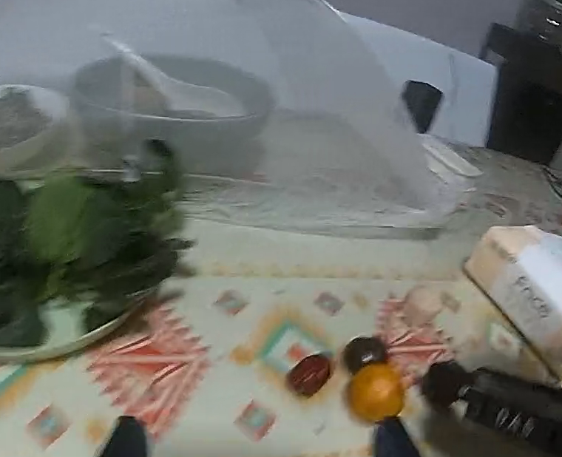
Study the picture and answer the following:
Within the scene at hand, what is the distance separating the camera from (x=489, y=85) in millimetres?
944

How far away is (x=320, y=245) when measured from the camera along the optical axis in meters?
0.377

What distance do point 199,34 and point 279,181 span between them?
0.169 meters

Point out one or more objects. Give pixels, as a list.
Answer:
- mesh food cover (89, 49)

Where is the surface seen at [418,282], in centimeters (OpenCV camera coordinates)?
(11.7, 4.3, 37.1)

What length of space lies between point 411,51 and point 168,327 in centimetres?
81.8

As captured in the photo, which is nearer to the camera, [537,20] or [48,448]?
[48,448]

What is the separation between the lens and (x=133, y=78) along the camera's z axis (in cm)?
42.6

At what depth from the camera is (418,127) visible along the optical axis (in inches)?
23.28

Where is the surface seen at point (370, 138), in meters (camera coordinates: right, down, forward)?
(0.078, -0.081, 0.394)

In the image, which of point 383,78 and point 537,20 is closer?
point 383,78

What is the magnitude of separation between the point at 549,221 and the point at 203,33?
1.676ft

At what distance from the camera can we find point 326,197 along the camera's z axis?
390 millimetres

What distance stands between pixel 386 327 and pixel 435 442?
94mm

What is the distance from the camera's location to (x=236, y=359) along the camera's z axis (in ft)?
0.862

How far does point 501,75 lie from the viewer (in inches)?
54.74

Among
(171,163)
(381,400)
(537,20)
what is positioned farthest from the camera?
(537,20)

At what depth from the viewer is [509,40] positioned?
136.7 cm
